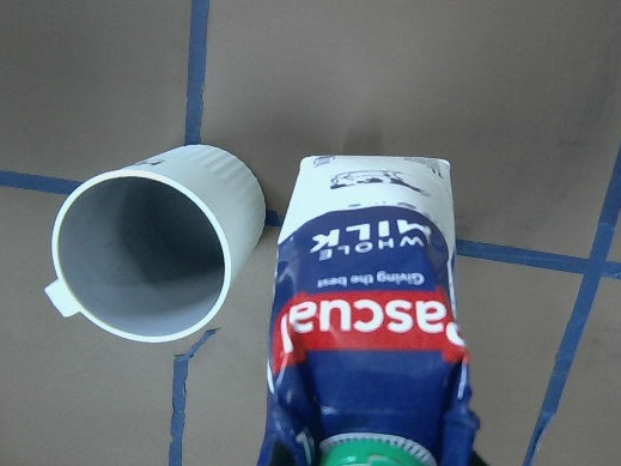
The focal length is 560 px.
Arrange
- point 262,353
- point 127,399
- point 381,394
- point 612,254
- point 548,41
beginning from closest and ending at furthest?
point 381,394, point 548,41, point 612,254, point 262,353, point 127,399

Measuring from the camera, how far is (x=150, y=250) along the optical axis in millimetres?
331

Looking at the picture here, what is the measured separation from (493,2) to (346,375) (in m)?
0.237

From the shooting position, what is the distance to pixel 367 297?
0.138 m

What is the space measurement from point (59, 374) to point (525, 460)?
1.077 feet

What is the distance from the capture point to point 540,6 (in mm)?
286

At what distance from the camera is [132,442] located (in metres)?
0.405

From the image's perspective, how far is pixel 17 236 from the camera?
1.204 feet

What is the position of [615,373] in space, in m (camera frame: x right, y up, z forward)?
(0.190, -0.087, 0.340)

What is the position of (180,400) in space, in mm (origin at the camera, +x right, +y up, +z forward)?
(-91, -117, 389)

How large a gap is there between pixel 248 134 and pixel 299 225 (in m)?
0.155

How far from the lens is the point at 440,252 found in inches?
6.50

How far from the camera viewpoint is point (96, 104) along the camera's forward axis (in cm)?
33.3

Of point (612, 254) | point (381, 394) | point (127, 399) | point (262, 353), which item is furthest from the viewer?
point (127, 399)

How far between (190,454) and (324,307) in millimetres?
313

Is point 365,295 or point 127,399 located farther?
point 127,399

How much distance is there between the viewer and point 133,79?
326mm

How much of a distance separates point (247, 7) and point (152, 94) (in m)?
0.074

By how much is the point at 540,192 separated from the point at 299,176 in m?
0.149

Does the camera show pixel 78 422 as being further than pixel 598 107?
Yes

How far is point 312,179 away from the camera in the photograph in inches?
9.16

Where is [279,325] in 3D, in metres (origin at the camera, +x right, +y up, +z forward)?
(-0.008, -0.024, 0.142)

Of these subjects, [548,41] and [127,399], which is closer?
[548,41]
